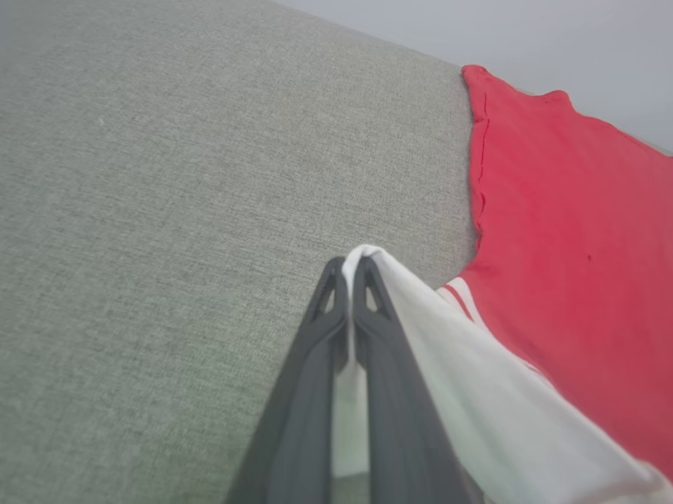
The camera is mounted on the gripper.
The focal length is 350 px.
How much more distant than pixel (29,85) is pixel (619,33)?
a. 20.7 centimetres b. 12.7 centimetres c. 54.7 centimetres d. 33.7 centimetres
-> a.
Identify whichever of pixel (238,255) and pixel (150,332) lies farther from the camera.
a. pixel (238,255) b. pixel (150,332)
-> a.
From where the camera sits, does pixel (671,334) lie nearer than pixel (233,55)?
a. No b. Yes
-> b.
I'd like the distance from the camera to pixel (599,300).
a. 30.4 centimetres b. 18.1 centimetres c. 50.8 centimetres d. 85.1 centimetres
-> b.
How much is the distance from pixel (238,255) to pixel (29,85)?
a. 32.8 centimetres b. 23.4 centimetres c. 45.9 centimetres d. 16.7 centimetres
-> d.
